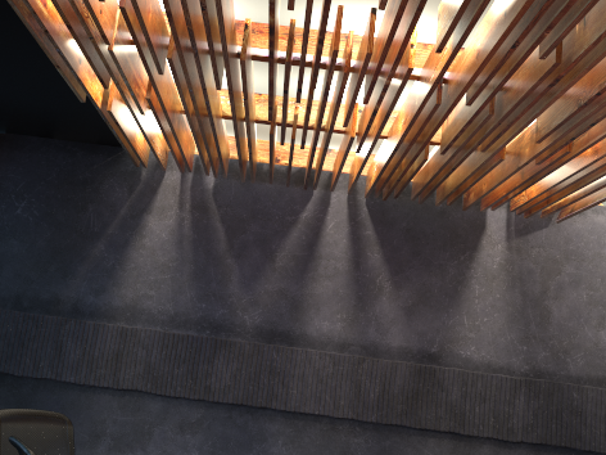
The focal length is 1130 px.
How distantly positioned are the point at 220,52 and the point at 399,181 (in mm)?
3298

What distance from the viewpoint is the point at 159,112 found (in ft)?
22.4

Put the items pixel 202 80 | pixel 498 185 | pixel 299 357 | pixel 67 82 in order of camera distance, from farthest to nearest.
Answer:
1. pixel 299 357
2. pixel 498 185
3. pixel 67 82
4. pixel 202 80

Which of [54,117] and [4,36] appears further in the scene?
[54,117]

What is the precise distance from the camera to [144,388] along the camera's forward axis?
878 cm

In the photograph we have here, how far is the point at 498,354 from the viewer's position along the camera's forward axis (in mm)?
8911

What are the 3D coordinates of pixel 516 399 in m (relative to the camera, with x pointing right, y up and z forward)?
(1.58, -1.23, 8.86)

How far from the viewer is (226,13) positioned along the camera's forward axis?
4.62m

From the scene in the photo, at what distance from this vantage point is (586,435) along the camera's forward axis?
885 centimetres

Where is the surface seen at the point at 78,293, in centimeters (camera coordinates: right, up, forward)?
(-171, -49, 886)

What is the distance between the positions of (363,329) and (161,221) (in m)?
1.75

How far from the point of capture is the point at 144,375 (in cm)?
879

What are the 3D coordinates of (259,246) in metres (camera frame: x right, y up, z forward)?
(-0.33, -0.13, 8.95)

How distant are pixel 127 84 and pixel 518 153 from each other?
248 cm

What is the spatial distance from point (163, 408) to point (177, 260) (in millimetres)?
1064

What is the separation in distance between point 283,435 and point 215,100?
3.14 metres

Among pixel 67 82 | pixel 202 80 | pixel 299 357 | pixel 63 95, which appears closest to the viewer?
pixel 202 80

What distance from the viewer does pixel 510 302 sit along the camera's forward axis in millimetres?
8954

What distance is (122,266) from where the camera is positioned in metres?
8.90

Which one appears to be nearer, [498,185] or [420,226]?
[498,185]

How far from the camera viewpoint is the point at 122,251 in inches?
351

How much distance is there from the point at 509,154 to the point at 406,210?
1859 millimetres

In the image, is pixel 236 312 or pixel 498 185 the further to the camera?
pixel 236 312
